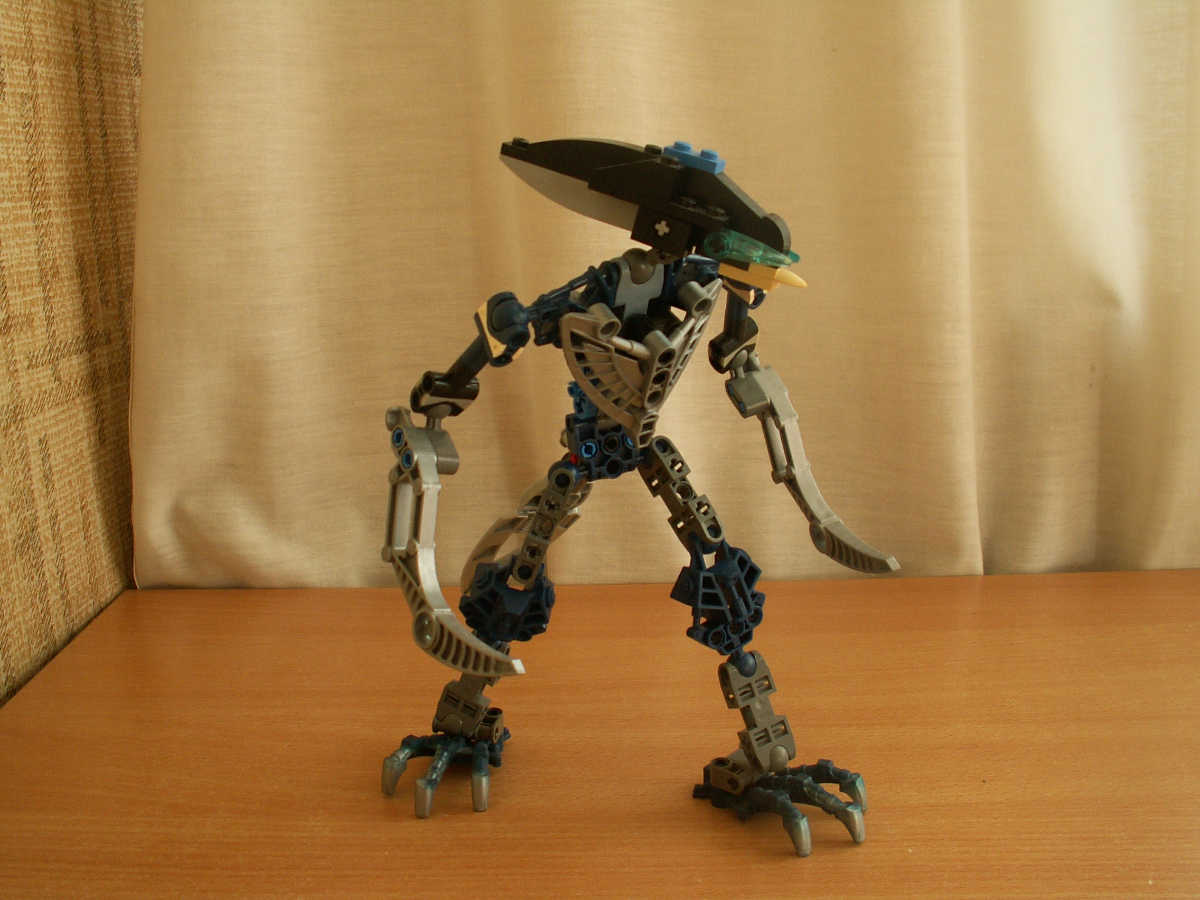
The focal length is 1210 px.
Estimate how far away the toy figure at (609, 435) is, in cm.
37.9
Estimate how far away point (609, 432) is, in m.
0.317
